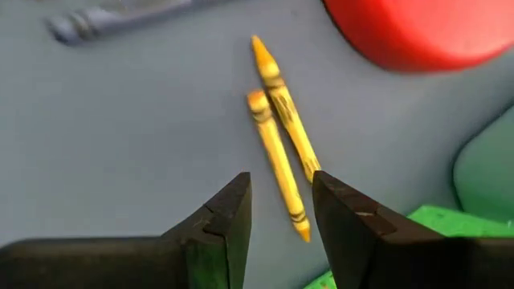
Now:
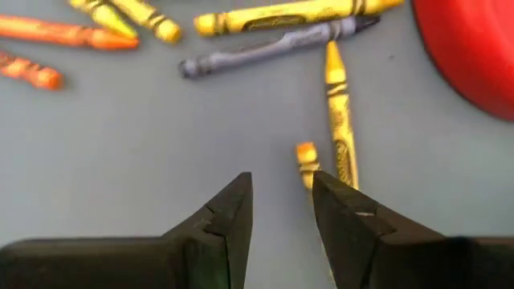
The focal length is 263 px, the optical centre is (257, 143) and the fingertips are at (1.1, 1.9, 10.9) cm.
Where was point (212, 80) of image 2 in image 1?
[99, 43]
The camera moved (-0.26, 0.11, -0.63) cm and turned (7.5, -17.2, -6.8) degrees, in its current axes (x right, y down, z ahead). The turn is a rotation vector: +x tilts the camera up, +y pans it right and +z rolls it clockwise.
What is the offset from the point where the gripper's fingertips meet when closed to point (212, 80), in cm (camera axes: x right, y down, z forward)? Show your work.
Match in image 1: (99, 43)
Lens distortion: small
Without the rotation = (99, 43) rotated by (-7.5, 17.2, 6.8) degrees = (205, 79)
Parallax in x = 205 - 212 = -7 px, too small to triangulate
Depth ≈ 12.3 cm
Right of the camera = (x - centre x) × depth / focal length = (212 - 257) × 12.3 / 263 = -2.1 cm
Down from the camera = (y - centre y) × depth / focal length = (80 - 143) × 12.3 / 263 = -2.9 cm
From the fingertips = (right, down, depth) - fingertips = (-2.1, -2.9, 12.3) - (1.1, 1.9, 10.9) = (-3.2, -4.8, 1.4) cm
Would the fingertips close on that exact spot? no
